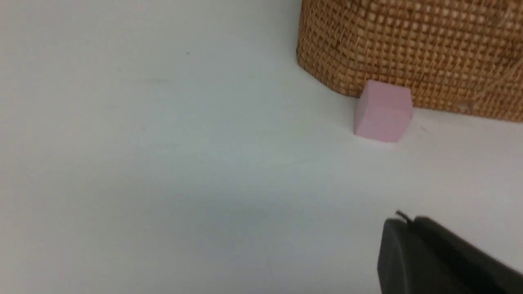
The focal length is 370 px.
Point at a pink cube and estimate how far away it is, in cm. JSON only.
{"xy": [384, 113], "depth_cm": 29.0}
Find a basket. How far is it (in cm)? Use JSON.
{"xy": [438, 47], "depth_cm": 28.7}
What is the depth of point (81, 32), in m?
0.37
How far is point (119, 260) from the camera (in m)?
0.22
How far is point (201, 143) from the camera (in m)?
0.29
